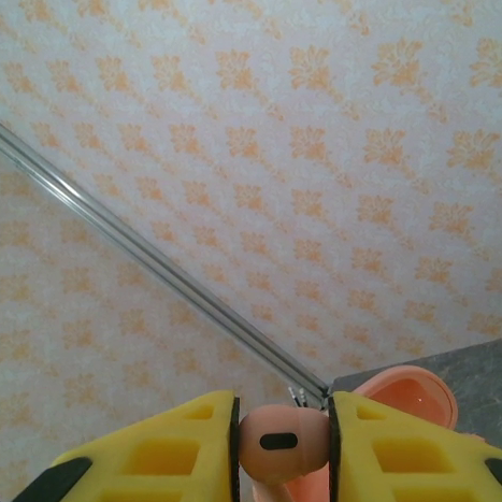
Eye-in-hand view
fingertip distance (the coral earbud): 1 centimeter
